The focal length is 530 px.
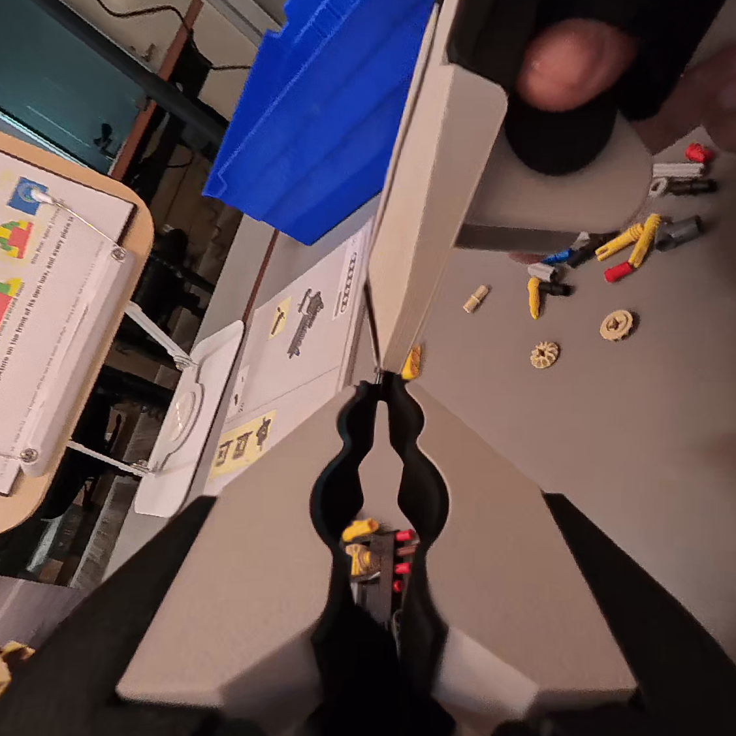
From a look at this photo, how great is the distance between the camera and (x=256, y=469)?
10.2 centimetres

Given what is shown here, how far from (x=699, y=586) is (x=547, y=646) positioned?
0.11m

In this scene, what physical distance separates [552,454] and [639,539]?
50 mm

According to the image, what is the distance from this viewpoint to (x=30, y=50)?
4.08 m

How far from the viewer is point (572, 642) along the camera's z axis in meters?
0.06

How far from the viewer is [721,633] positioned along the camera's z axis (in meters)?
0.13

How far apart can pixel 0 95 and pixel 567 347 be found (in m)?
4.95

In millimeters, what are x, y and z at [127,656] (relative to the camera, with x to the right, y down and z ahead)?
(-31, 38, 64)

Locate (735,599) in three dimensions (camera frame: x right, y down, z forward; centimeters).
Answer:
(10.3, 6.6, 13.4)

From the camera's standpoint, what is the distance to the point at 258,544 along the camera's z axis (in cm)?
8.3

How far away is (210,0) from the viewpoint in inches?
187.93

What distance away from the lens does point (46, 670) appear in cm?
6.2

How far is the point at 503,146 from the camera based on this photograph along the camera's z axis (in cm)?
12.6

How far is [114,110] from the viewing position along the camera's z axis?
13.863ft

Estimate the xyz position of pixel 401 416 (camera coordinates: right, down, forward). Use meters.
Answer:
(0.008, 0.013, 0.123)
